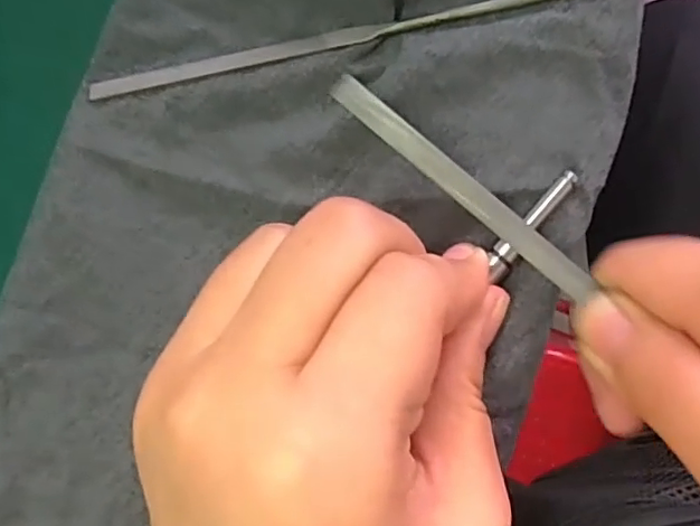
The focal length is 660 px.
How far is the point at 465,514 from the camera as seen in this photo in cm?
13.5

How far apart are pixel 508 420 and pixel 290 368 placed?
74 mm

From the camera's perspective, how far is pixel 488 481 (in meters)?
0.139

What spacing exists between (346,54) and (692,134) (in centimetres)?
30.0

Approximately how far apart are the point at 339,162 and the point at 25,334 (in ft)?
0.315

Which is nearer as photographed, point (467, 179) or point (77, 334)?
point (467, 179)

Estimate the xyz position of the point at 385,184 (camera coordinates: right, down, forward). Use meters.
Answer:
(0.009, -0.021, 0.170)

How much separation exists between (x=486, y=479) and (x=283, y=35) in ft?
0.404

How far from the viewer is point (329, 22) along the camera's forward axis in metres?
0.173

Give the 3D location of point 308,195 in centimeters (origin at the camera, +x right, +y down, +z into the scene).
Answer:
(-1.1, -1.8, 17.2)

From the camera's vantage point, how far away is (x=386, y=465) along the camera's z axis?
0.355ft

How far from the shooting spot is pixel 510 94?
0.162 m

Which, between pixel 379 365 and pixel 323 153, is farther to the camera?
pixel 323 153

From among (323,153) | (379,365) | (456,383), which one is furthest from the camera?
(323,153)

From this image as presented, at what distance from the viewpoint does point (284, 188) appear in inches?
6.76

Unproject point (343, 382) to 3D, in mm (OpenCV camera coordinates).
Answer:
(-1, 20, 110)

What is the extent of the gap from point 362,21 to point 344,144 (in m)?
0.033

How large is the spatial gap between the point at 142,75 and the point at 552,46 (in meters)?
0.110

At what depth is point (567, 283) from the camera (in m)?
0.154

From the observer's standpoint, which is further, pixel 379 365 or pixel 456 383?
pixel 456 383

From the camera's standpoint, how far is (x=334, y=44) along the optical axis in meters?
0.170

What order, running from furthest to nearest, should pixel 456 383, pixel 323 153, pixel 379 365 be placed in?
pixel 323 153, pixel 456 383, pixel 379 365

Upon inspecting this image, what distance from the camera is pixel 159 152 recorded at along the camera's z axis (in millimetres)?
182
